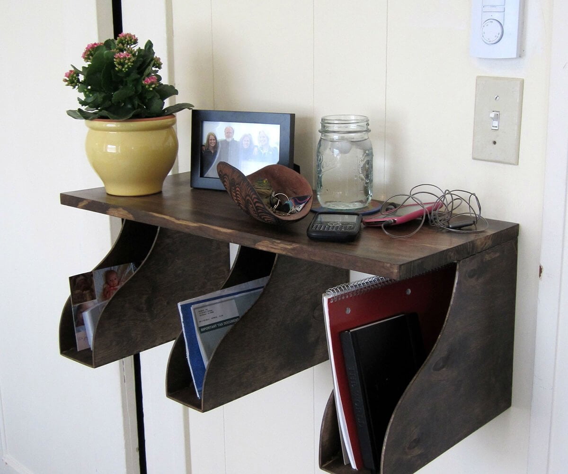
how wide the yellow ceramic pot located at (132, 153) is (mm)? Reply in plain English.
The breadth of the yellow ceramic pot located at (132, 153) is about 150 mm.
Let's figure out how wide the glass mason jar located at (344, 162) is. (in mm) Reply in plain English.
The true width of the glass mason jar located at (344, 162) is 88 mm.
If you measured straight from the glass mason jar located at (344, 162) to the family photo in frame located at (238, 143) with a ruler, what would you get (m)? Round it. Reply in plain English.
As the crow flies, the glass mason jar located at (344, 162) to the family photo in frame located at (238, 143) is 0.23 m.
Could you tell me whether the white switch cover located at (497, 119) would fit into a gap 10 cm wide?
yep
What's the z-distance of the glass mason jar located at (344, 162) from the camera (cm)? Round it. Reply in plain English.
From where the picture was taken, the glass mason jar located at (344, 162) is about 169 cm away.
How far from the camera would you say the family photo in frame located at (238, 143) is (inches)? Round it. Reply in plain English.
In this image, the depth of the family photo in frame located at (238, 143) is roughly 72 in.
